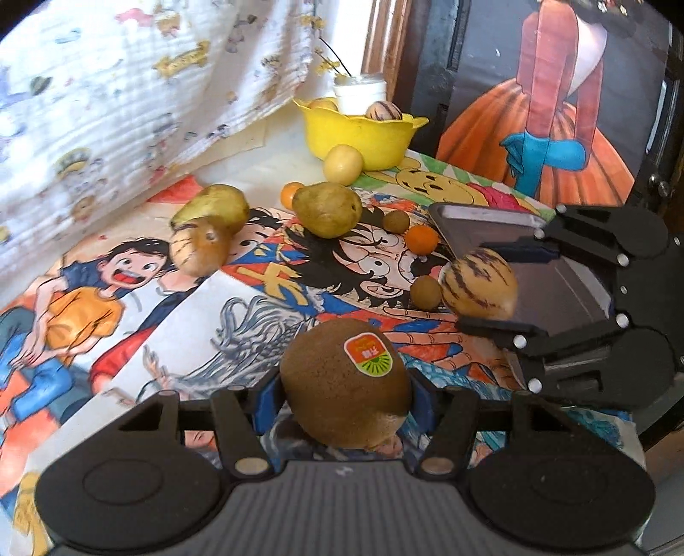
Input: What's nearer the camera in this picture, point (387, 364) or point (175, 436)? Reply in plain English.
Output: Looks like point (175, 436).
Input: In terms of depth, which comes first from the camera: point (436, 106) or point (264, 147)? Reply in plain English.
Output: Going with point (264, 147).
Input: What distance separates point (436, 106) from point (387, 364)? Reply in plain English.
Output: That's roughly 80.7 centimetres.
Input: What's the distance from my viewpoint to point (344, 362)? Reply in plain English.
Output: Point (344, 362) sits about 11.9 centimetres away.
